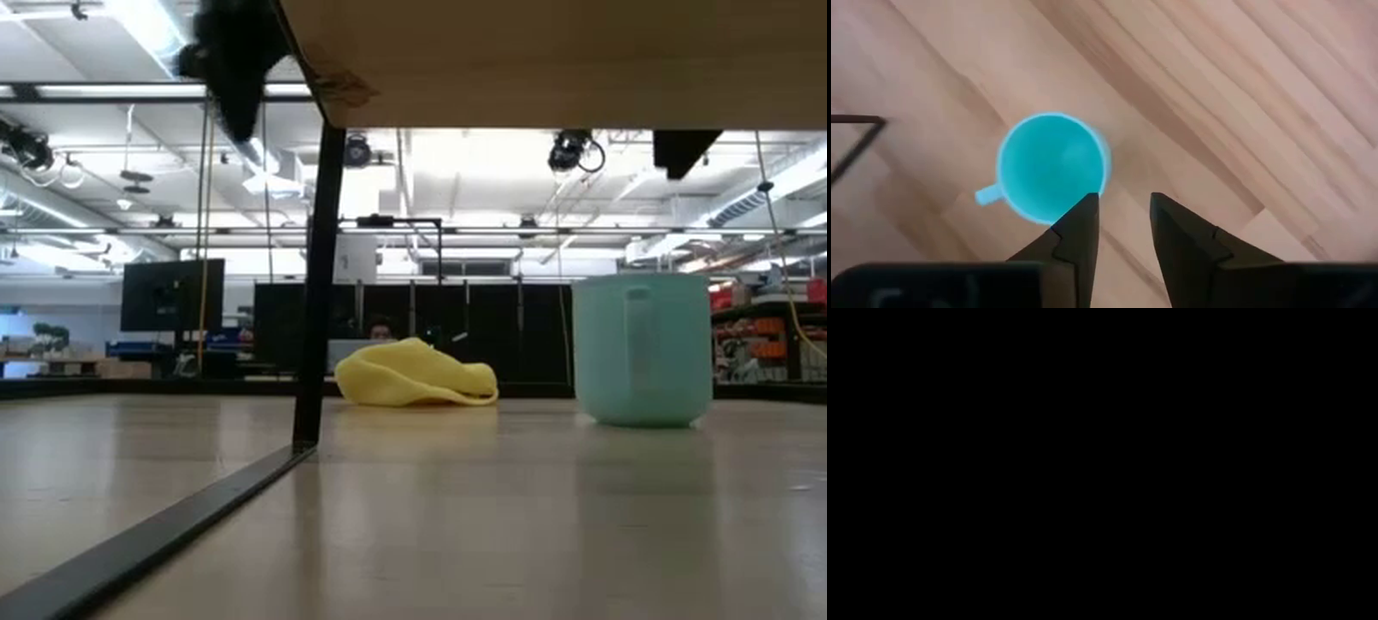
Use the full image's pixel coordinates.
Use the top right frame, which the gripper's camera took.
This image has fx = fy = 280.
**What forward distance along the gripper's axis separates the fingertips from the mug at pixel (1051, 167)?**
Looks like 0.179 m.

**How far must the arm move sideways so the gripper is aligned with the mug at pixel (1051, 167)?**
0.066 m left or so.

